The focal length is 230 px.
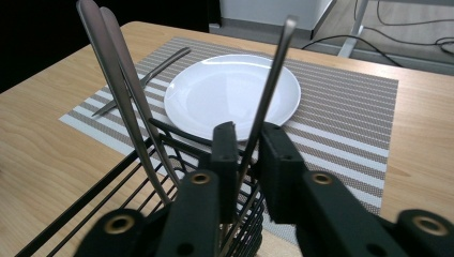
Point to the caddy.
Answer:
[161, 161]

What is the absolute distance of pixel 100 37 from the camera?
0.390ft

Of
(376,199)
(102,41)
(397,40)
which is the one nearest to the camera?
(102,41)

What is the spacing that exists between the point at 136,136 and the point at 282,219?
10.0cm

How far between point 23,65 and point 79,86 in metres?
0.705

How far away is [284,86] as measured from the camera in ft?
1.166

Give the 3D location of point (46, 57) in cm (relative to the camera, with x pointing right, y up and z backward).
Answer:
(-73.7, 29.1, -94.5)

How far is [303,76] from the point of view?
383 mm

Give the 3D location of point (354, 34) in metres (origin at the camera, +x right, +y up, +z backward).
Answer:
(0.900, 0.655, -1.621)

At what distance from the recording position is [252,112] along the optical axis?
0.331m

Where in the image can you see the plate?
(232, 93)

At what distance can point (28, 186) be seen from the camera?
28.5cm

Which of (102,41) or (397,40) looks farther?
(397,40)

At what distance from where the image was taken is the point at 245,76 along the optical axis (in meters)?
0.390

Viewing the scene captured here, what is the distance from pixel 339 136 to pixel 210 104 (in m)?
0.182

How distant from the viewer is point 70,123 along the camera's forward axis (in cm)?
35.6

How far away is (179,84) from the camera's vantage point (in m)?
0.379

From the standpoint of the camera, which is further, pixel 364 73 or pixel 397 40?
pixel 397 40

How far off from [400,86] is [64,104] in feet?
1.766
